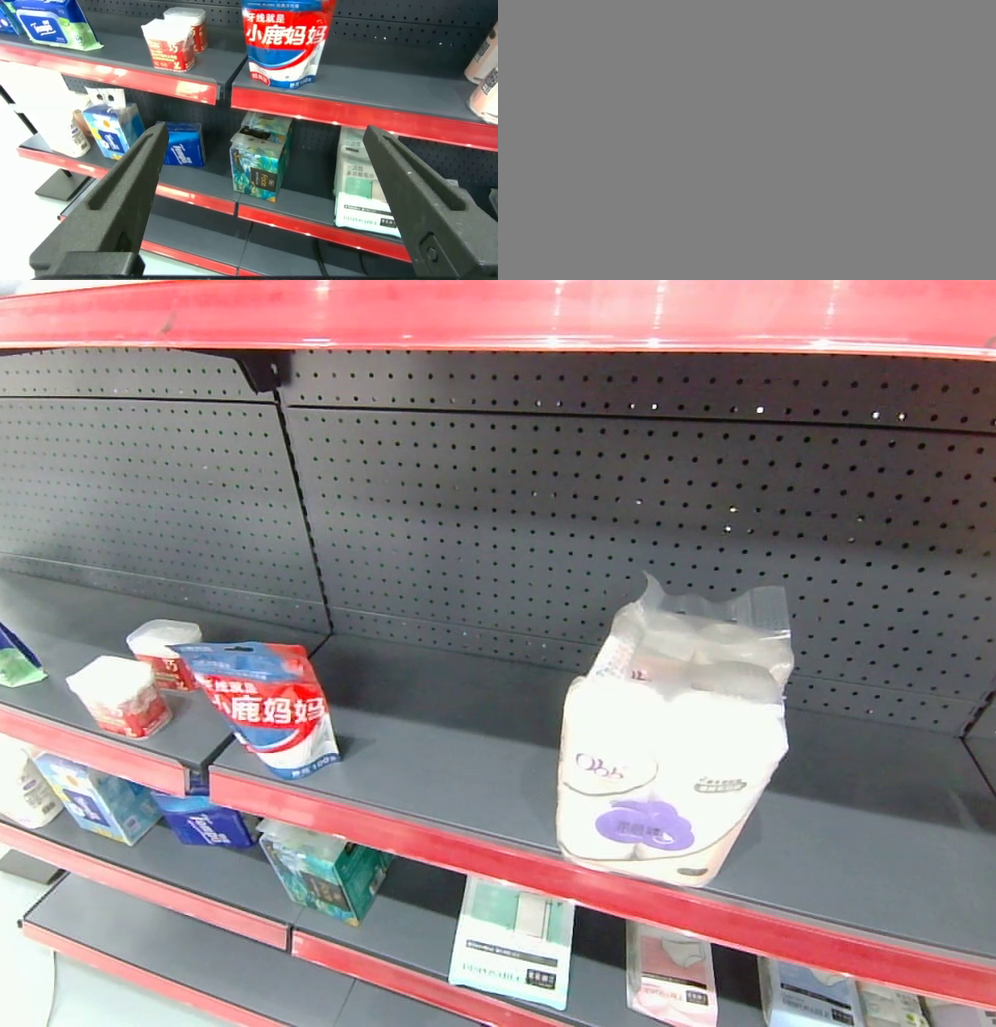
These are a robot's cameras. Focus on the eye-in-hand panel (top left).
Is the distance from the camera to point <227, 189> smaller than the distance from the camera to the teal box at <260, 160>? Return JSON.
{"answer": false}

What's the z-distance of point <467, 158> from the camera? In centimetres, please. Roughly is fine. Return JSON.
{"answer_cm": 77}

What distance separates the teal box at <260, 160> from the pouch at <284, 39>? In centimetres, please. Roughly is fine. Return JSON.
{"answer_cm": 30}

Assess if point <331, 158> is at a larger distance from the camera than the pouch at <284, 39>. Return JSON.
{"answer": true}

Which one is farther, camera-wise: point <353, 53> or point <13, 262>? Return JSON.
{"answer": "point <13, 262>"}

Please report the distance between the lens and point <365, 116>. In centimetres, please. Roughly is fine. Return JSON.
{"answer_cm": 43}

